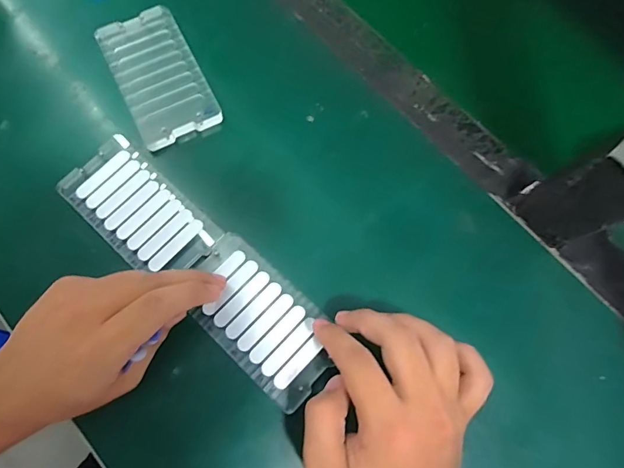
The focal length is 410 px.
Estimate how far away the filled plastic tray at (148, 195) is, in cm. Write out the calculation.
Edge pixels: (87, 161), (196, 266)
Real span ≈ 11.6 cm
Apparent span = √((196 - 87)² + (266 - 161)²) = 151 px
Distance = focal length · real span / apparent span = 410 · 11.6 / 151 = 31.5 cm
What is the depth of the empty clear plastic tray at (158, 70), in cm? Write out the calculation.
Edge pixels: (144, 10), (200, 132)
Real span ≈ 11.4 cm
Apparent span = √((200 - 144)² + (132 - 10)²) = 134 px
Distance = focal length · real span / apparent span = 410 · 11.4 / 134 = 34.9 cm
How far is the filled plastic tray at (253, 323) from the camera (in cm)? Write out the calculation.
Edge pixels: (200, 262), (317, 379)
Real span ≈ 11.9 cm
Apparent span = √((317 - 200)² + (379 - 262)²) = 165 px
Distance = focal length · real span / apparent span = 410 · 11.9 / 165 = 29.6 cm
